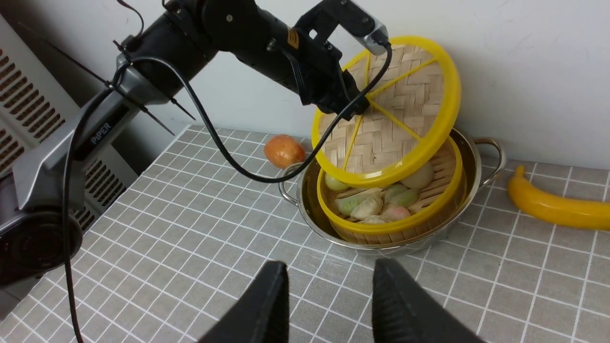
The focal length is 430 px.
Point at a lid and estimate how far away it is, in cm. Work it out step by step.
Position in the image: (382, 144)
Edge pixels: (356, 186), (444, 50)
Size in pixels = sqrt((444 - 356)**2 + (186 - 50)**2) = 162 px
Real size ~ 20.9 cm
Depth = focal length * real size / size in pixels = 430 * 20.9 / 162 = 55.5 cm
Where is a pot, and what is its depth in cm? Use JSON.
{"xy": [314, 216], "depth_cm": 66.1}
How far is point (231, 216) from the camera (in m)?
0.799
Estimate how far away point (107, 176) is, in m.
1.112
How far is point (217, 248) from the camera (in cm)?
75.1
